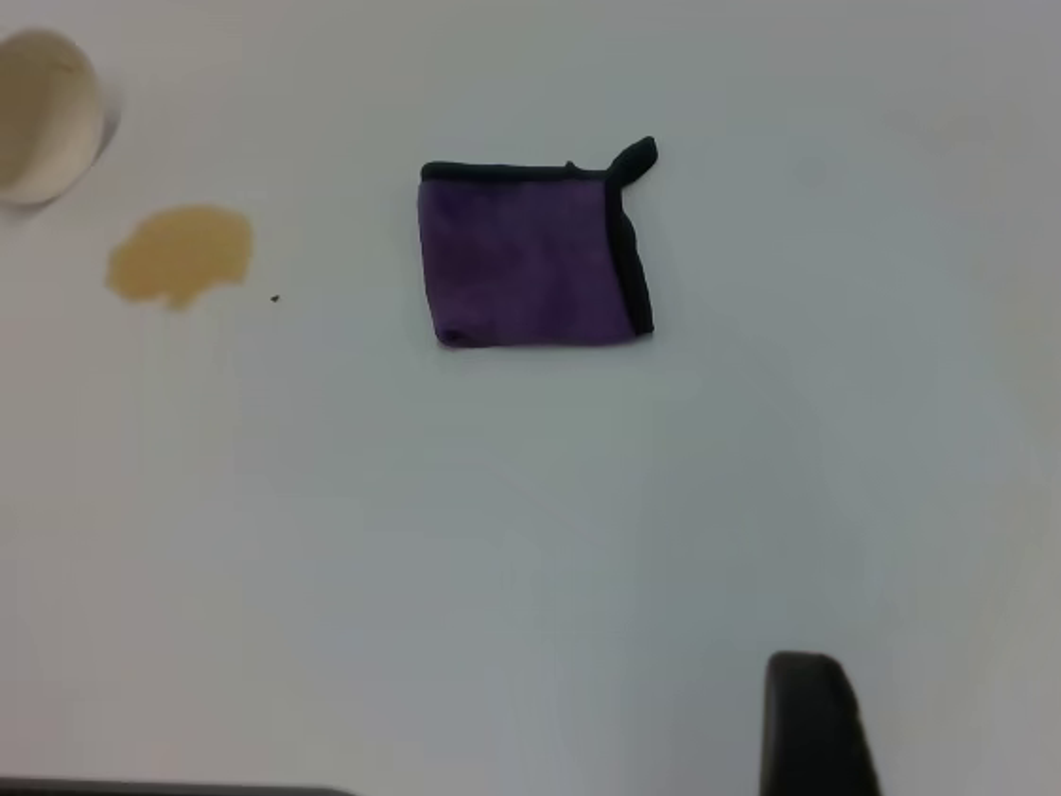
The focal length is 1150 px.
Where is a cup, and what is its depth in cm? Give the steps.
Position in the image: (52, 110)
Endpoints: (52, 31), (52, 197)
Apparent span = 197 - 31 = 166 px
Physical span ~ 9.0 cm
Distance from the camera = focal length * physical span / apparent span = 1150 * 9.0 / 166 = 62.3 cm
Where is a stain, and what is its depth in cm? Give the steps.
Position in the image: (182, 252)
Endpoints: (110, 258), (250, 258)
Apparent span = 250 - 110 = 140 px
Physical span ~ 7.2 cm
Distance from the camera = focal length * physical span / apparent span = 1150 * 7.2 / 140 = 59.1 cm
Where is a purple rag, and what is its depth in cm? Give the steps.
Position in the image: (526, 246)
Endpoints: (422, 258), (633, 241)
Apparent span = sqrt((633 - 422)**2 + (258 - 241)**2) = 212 px
Physical span ~ 11.0 cm
Distance from the camera = focal length * physical span / apparent span = 1150 * 11.0 / 212 = 59.7 cm
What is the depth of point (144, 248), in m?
0.609
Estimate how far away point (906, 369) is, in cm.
57.6
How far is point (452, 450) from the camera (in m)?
0.546
